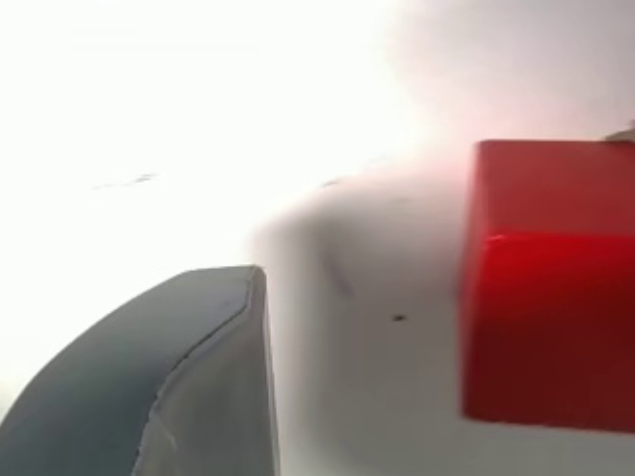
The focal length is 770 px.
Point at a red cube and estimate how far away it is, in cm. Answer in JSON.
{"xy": [610, 251], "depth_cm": 11.7}
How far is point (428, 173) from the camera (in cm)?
15.7
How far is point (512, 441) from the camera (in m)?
0.195
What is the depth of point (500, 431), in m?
0.194
